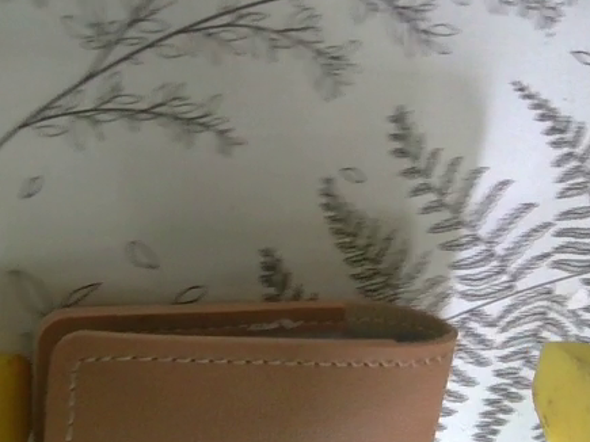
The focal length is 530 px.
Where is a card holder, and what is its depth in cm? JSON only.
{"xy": [243, 411], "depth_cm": 8.9}
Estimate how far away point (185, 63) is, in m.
0.09
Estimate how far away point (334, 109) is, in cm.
10.0
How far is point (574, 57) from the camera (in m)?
0.11
